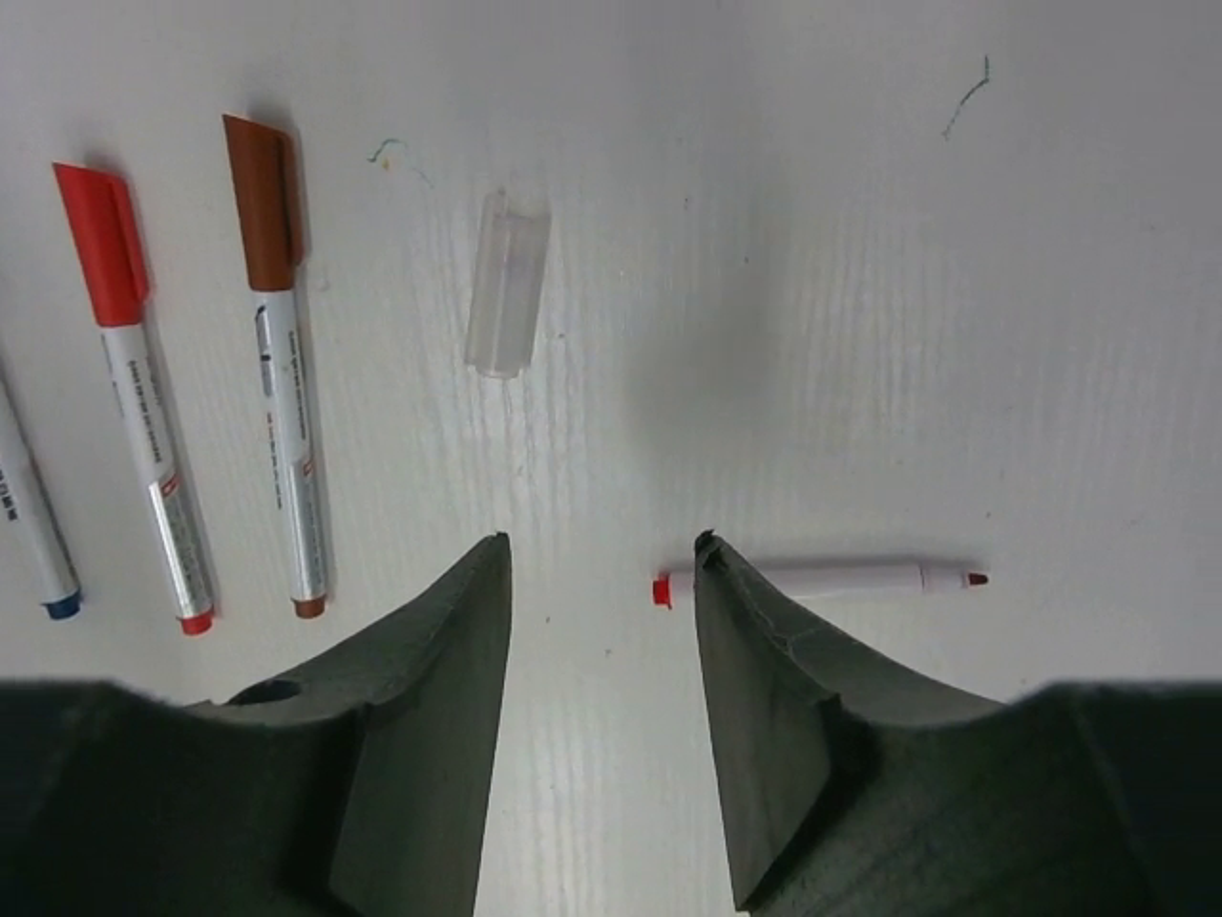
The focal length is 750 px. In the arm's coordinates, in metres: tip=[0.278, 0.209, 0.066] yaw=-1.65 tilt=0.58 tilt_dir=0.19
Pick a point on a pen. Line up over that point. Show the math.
Pen: at (96, 195)
Going straight down, the gripper lands at: (638, 456)
Offset right in the image ≈ -0.139 m
Offset up in the image ≈ 0.067 m
Image right, in the arm's axes = (cos(yaw), sin(yaw)) = (cos(-1.65), sin(-1.65)) = (-0.079, -0.997)
Image up, in the arm's axes = (-sin(yaw), cos(yaw)) = (0.997, -0.079)
Move = offset right * image right + offset up * image up = -0.139 * (-0.079, -0.997) + 0.067 * (0.997, -0.079) = (0.078, 0.133) m
Goal = tip + move = (0.278, 0.209) + (0.078, 0.133) = (0.356, 0.342) m
Length of the move = sqrt(0.078^2 + 0.133^2) = 0.154 m
Lined up before moving (within 0.02 m)? 0.154 >= 0.02, so no
